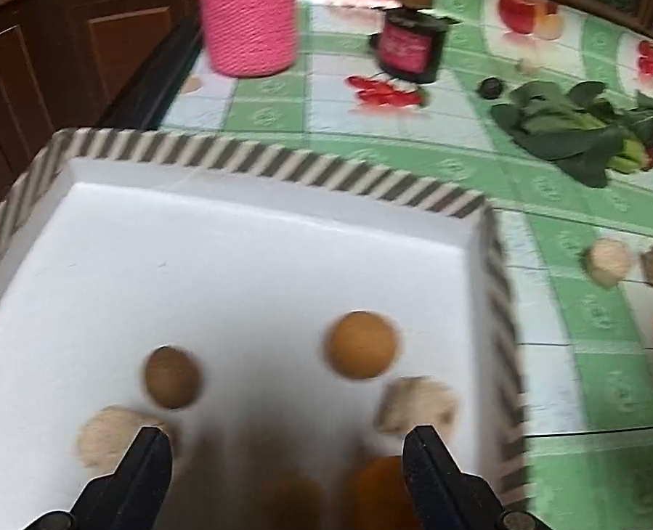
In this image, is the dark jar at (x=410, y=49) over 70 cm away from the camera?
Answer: No
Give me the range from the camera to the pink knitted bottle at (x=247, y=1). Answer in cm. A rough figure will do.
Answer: The pink knitted bottle at (x=247, y=1) appears at a camera distance of 29 cm.
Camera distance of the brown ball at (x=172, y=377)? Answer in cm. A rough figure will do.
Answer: The z-distance from the camera to the brown ball at (x=172, y=377) is 15 cm.
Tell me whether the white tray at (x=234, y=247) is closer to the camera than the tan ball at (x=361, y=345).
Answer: No
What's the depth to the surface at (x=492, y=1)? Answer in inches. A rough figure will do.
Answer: In this image, the depth of the surface at (x=492, y=1) is roughly 17 in.
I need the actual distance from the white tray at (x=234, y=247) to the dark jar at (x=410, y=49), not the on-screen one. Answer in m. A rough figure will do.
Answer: The vector from the white tray at (x=234, y=247) to the dark jar at (x=410, y=49) has a length of 0.25 m.
